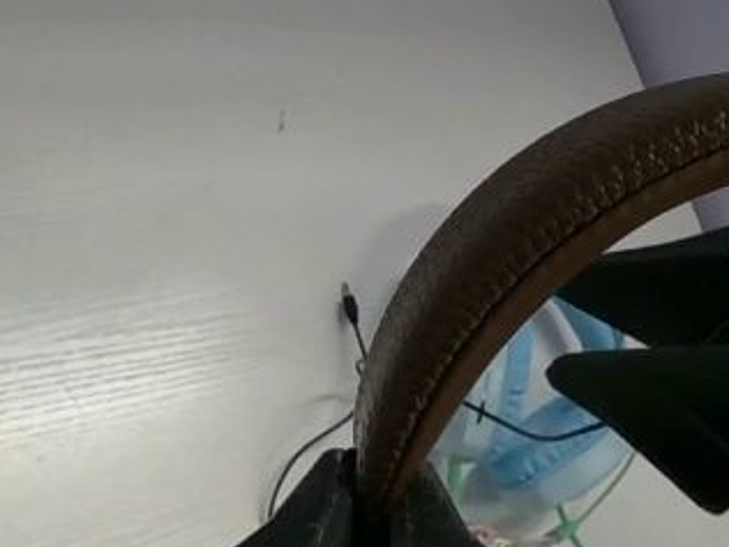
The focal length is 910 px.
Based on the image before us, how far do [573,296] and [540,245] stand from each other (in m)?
0.242

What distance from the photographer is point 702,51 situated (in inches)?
34.90

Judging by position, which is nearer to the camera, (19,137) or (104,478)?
(104,478)

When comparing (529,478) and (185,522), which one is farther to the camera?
(529,478)

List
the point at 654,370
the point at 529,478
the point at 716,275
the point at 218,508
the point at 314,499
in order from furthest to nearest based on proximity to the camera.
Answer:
the point at 529,478 > the point at 218,508 > the point at 716,275 > the point at 654,370 > the point at 314,499

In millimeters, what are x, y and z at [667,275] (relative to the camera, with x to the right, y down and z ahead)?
(115, 1, 338)

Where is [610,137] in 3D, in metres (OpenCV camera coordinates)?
(0.032, -0.018, 0.120)

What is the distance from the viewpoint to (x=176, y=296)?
1.731ft

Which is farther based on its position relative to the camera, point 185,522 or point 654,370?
point 185,522

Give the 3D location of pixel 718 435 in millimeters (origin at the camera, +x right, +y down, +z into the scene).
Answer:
(119, 54, 294)

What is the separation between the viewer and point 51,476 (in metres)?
0.448

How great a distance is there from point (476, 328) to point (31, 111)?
0.460m

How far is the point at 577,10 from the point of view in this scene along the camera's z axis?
2.947ft

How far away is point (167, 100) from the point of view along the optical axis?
57.7cm

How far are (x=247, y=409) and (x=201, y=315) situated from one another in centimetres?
6.1

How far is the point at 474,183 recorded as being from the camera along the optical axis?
714mm

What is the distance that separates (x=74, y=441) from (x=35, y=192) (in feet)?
0.456

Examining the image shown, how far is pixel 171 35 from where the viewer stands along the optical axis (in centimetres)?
59.8

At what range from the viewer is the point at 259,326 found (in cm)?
55.2

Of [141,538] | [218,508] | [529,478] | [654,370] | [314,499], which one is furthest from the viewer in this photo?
[529,478]

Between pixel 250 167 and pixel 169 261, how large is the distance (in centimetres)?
9.5

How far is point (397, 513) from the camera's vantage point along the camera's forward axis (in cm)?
11.2

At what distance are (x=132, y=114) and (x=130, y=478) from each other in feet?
0.724
